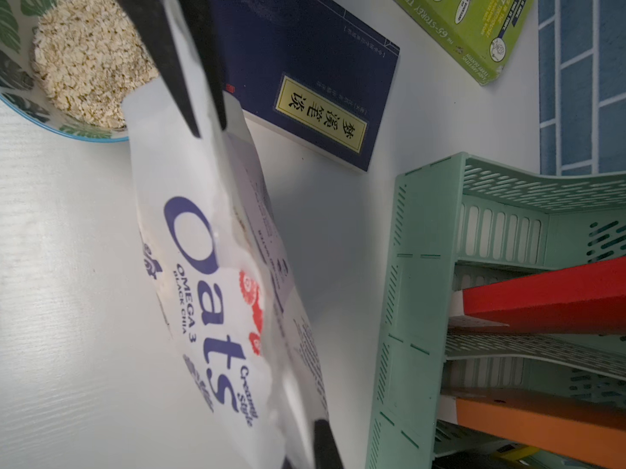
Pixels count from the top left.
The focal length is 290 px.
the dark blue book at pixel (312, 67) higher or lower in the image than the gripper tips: Higher.
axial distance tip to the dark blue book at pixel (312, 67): 27.4 cm.
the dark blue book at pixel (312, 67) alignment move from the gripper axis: 0.5 cm to the right and 12.5 cm up.
